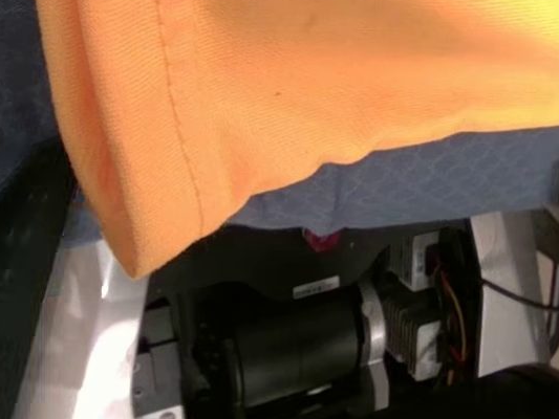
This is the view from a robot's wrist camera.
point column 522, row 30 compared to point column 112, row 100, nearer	point column 112, row 100
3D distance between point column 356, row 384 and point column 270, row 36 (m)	0.593
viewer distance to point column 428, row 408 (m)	0.412
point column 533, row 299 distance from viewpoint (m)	0.639
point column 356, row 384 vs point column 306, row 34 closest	point column 306, row 34
